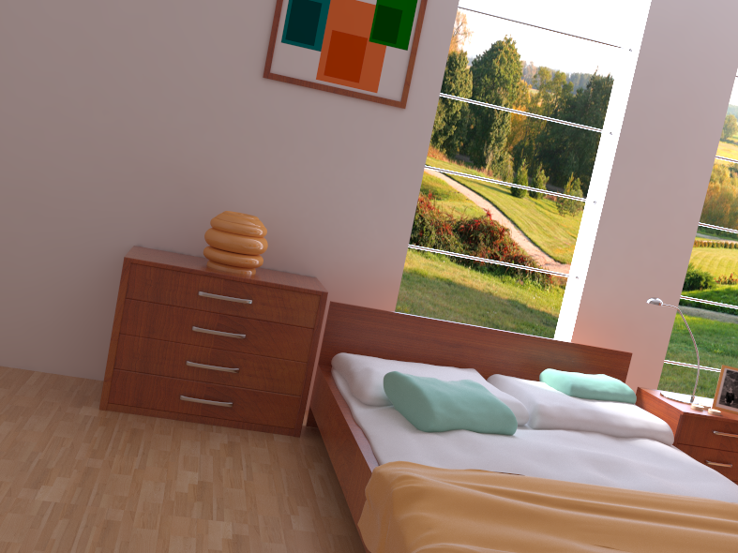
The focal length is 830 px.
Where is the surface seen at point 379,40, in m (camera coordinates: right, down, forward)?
(0.04, -1.04, 3.67)

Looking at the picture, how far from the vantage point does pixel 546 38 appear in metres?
5.93

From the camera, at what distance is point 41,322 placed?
3581 millimetres

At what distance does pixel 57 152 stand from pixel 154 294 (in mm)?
795

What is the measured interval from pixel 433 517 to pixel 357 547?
58 centimetres

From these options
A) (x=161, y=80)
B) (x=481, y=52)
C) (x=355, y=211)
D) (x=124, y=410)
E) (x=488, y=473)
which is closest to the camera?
(x=488, y=473)

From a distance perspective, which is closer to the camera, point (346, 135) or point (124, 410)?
point (124, 410)

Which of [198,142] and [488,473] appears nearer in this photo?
[488,473]

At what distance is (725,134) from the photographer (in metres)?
5.98

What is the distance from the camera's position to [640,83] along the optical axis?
154 inches

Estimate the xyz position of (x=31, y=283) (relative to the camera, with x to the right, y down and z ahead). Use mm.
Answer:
(-1450, 30, 3549)

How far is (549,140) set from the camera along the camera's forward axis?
19.8 ft

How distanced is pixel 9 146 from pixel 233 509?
6.14 feet

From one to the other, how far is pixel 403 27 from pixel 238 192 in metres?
1.03

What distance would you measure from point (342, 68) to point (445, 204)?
8.08ft

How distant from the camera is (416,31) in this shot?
3685mm

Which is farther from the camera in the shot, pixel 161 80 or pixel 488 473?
pixel 161 80

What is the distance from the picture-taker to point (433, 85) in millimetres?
3745

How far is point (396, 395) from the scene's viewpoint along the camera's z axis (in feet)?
9.55

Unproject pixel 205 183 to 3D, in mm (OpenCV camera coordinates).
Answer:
(-712, -407, 3623)

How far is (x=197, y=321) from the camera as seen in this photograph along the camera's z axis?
10.8 feet

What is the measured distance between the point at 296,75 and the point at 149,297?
3.82 ft

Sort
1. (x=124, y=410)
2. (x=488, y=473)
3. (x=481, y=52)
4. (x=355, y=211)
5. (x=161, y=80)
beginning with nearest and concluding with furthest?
(x=488, y=473) < (x=124, y=410) < (x=161, y=80) < (x=355, y=211) < (x=481, y=52)
